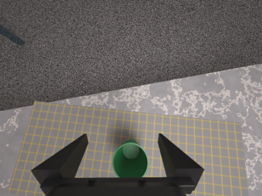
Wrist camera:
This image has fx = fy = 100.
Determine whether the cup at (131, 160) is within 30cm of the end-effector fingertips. Yes.
